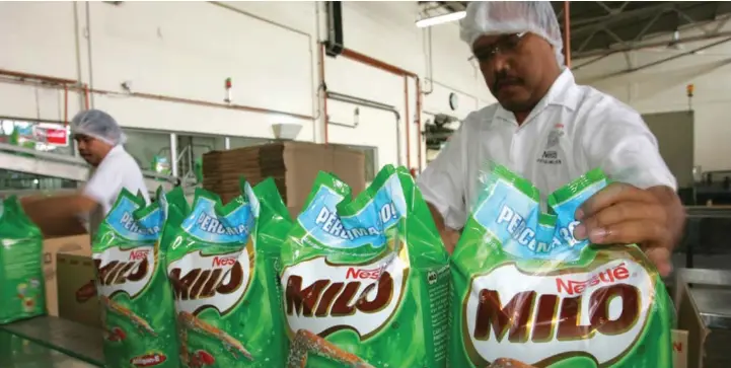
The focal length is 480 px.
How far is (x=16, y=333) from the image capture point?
106cm

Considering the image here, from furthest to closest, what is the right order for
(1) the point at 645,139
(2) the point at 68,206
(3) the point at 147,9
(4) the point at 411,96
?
(4) the point at 411,96 → (3) the point at 147,9 → (2) the point at 68,206 → (1) the point at 645,139

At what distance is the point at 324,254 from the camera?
1.84 ft

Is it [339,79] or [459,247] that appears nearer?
[459,247]

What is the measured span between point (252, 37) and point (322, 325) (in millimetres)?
4180

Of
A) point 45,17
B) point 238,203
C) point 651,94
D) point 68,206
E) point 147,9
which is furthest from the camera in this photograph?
point 651,94

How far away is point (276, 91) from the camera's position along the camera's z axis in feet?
15.0

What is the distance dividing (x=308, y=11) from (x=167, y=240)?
459cm

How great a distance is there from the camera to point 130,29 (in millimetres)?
3340

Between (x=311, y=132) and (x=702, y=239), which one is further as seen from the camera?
(x=311, y=132)

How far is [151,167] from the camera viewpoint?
355 cm

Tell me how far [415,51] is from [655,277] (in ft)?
21.9

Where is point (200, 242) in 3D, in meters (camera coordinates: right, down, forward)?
(-0.24, 0.08, 0.68)

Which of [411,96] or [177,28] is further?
[411,96]

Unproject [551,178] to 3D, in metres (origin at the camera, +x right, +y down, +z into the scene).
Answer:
(0.47, -0.01, 1.22)

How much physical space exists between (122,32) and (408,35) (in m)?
4.17

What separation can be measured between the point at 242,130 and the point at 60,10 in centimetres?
163

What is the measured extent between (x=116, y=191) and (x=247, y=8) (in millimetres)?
2754

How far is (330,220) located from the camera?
59 cm

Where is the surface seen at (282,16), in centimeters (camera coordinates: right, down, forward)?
(-81, -163, 464)

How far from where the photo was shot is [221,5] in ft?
13.1

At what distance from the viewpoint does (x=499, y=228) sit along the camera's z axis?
50cm

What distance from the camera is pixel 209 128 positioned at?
3949mm
